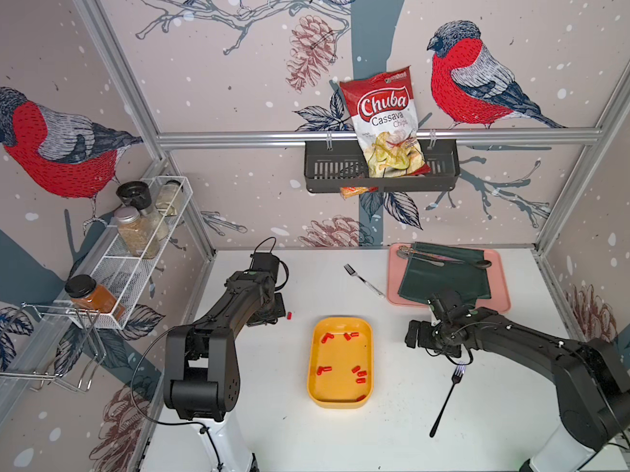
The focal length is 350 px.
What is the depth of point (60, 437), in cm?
66.4
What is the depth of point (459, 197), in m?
1.15
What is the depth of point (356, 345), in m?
0.98
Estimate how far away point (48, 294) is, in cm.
65.5
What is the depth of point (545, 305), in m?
1.08
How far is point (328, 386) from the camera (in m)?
0.91
